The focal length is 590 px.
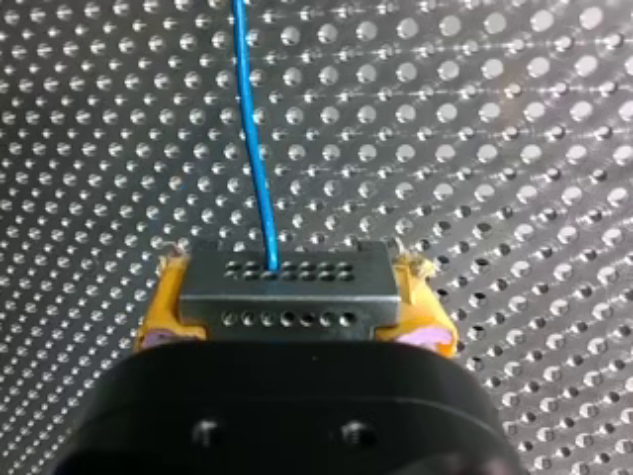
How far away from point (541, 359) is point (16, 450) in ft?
1.46

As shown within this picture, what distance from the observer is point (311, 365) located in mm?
86

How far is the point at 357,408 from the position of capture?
7.8 centimetres

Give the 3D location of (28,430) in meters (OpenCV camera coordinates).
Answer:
(-0.246, 0.165, 0.495)

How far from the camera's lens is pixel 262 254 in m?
0.14

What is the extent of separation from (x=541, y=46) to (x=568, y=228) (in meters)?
0.09

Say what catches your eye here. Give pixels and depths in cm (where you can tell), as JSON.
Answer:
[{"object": "blue cable", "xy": [256, 149]}, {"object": "perforated table", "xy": [511, 149], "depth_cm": 29.5}, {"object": "dark grey connector", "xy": [285, 285], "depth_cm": 12.7}]

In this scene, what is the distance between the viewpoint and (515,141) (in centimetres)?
29.3

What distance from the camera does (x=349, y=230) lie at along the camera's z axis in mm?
336

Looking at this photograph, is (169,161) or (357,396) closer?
(357,396)

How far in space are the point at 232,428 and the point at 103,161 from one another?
33.0 cm

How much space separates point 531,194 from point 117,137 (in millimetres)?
240

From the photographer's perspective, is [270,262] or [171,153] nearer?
[270,262]

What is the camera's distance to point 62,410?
471 millimetres

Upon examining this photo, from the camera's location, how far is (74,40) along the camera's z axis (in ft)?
1.14

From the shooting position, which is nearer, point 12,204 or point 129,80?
point 129,80

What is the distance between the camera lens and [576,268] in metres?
0.31

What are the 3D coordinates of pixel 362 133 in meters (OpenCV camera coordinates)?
(0.024, -0.055, 0.314)
